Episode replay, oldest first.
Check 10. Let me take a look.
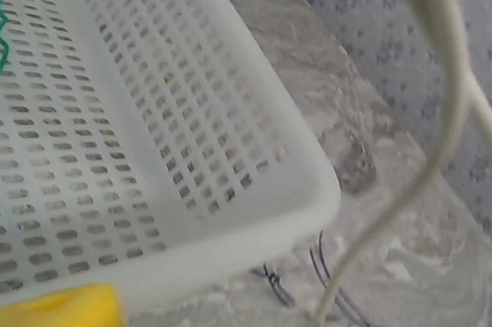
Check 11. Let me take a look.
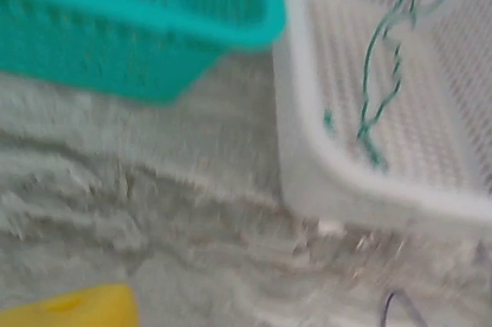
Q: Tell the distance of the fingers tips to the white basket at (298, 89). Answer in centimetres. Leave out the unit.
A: 14.5
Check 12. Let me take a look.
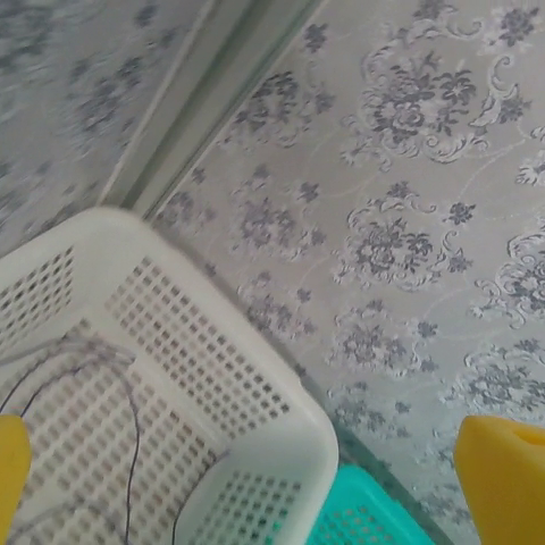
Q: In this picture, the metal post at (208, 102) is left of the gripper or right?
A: left
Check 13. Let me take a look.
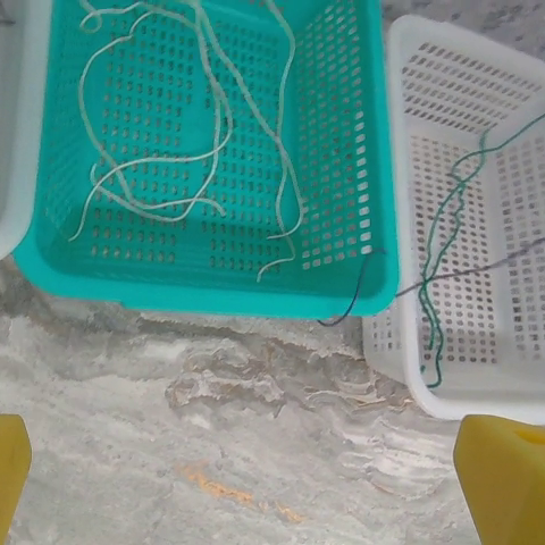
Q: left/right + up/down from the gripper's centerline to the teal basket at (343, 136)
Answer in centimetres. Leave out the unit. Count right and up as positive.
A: [8.8, 1.3]
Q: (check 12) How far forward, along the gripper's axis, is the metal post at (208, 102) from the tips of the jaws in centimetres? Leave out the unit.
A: 19.8
